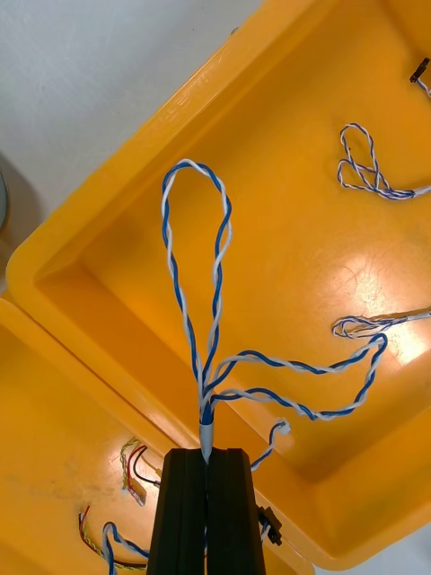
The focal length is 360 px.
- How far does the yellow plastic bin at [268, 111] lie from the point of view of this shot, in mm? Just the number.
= 239
